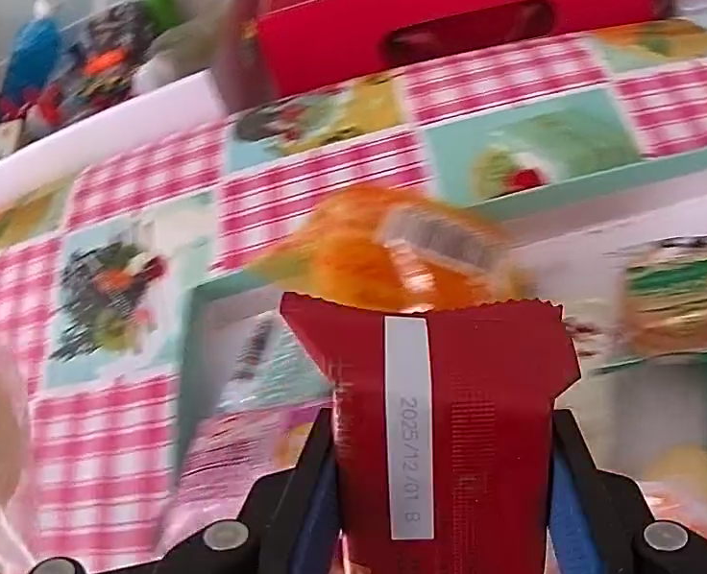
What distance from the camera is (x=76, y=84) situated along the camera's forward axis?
0.593 metres

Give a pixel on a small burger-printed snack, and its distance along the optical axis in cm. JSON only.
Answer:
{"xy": [683, 304], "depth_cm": 18.2}

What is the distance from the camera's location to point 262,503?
0.299 ft

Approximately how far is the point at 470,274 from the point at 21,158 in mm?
418

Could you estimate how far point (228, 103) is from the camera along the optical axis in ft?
1.449

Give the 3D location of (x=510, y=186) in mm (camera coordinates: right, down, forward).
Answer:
(83, -53, 303)

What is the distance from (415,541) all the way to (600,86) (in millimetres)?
308

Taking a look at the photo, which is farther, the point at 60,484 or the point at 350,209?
the point at 60,484

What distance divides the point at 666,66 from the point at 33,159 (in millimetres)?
488

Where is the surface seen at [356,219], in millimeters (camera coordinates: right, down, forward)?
(1, -26, 224)

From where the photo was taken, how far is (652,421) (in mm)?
201

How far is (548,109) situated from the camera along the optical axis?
0.322 metres

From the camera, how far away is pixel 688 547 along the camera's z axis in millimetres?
68

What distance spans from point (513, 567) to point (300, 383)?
14.2 cm

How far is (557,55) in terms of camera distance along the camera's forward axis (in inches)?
13.60

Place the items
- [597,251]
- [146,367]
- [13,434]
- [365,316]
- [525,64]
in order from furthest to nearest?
1. [525,64]
2. [146,367]
3. [597,251]
4. [13,434]
5. [365,316]

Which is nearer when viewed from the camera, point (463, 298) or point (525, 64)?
point (463, 298)

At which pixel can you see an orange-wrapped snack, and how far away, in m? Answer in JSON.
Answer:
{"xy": [400, 256], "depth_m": 0.214}

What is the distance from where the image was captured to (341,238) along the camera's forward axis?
223mm

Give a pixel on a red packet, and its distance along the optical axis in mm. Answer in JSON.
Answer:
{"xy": [438, 458], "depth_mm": 100}
